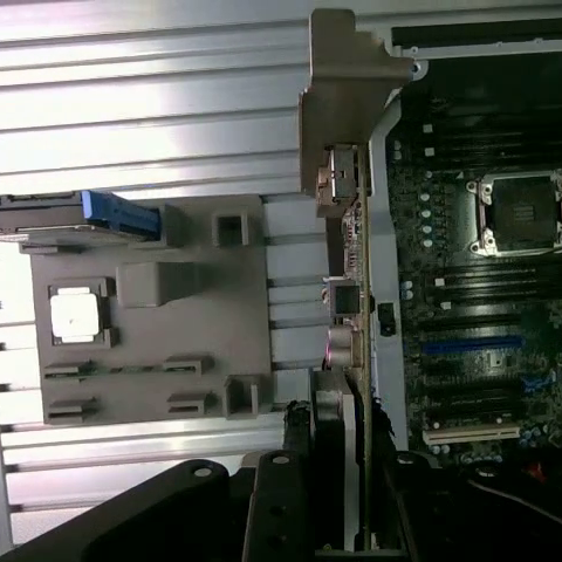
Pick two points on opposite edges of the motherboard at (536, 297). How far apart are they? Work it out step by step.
Physical size ≈ 30.7 cm
Edge pixels: (536, 114), (536, 446)
Size in pixels = 446 − 114 = 332 px
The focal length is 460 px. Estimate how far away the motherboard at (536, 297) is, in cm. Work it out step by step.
Depth = focal length × physical size ÷ size in pixels = 460 × 30.7 ÷ 332 = 42.5 cm
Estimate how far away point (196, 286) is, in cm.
43.1
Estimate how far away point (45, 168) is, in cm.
43.4
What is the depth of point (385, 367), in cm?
27.4
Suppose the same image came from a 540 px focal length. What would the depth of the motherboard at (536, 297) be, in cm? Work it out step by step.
Depth = focal length × physical size ÷ size in pixels = 540 × 30.7 ÷ 332 = 49.9 cm
